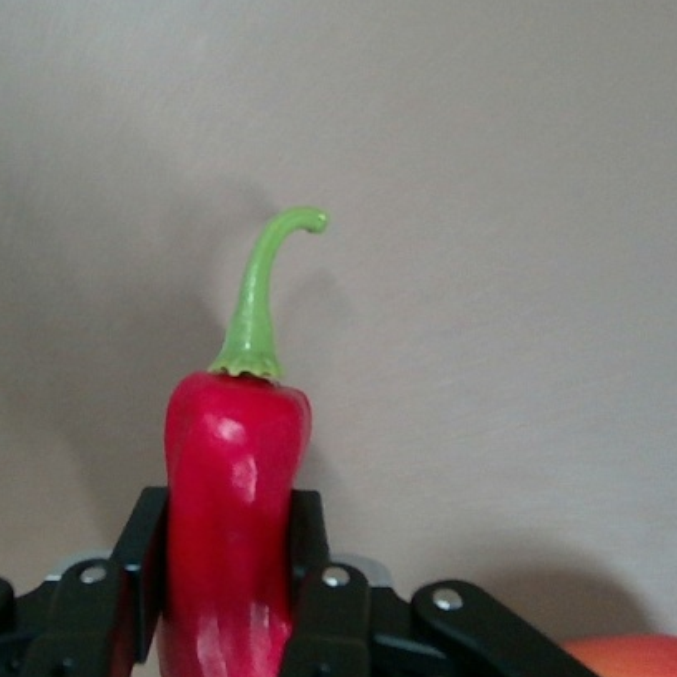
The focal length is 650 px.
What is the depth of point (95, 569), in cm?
11.9
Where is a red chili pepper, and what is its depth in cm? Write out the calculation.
Position in the image: (234, 541)
Edge pixels: (165, 448), (300, 458)
Size in the image = sqrt((300 - 165)^2 + (458 - 448)^2) = 135 px
True size ≈ 3.0 cm
Depth = focal length * true size / size in the image = 650 * 3.0 / 135 = 14.4 cm
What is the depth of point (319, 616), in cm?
10.3
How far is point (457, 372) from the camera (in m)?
0.193
